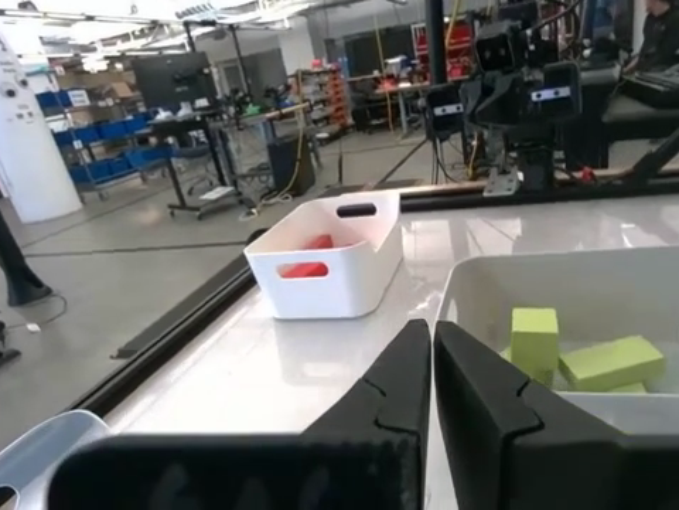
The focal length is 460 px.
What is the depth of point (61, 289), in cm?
306.9
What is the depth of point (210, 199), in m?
4.065
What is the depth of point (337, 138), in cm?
465.6
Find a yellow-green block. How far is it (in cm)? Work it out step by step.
Pixel: (623, 361)
Endpoints: (565, 376), (661, 353)
Size in the image = √((661 - 565)² + (376 - 353)²) = 99 px
Physical size ≈ 6.1 cm
Depth = focal length × physical size / size in the image = 460 × 6.1 / 99 = 28.3 cm
